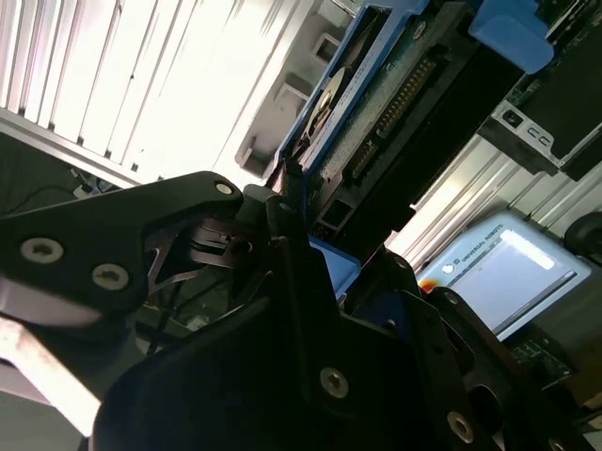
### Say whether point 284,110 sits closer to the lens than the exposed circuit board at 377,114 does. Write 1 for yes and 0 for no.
0

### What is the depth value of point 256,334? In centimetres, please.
7.4 centimetres

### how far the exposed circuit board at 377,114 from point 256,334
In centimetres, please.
7.7 centimetres

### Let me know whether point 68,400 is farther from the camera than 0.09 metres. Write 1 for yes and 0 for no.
0

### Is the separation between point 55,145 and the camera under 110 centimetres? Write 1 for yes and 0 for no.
1

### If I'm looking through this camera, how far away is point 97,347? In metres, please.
0.066 metres

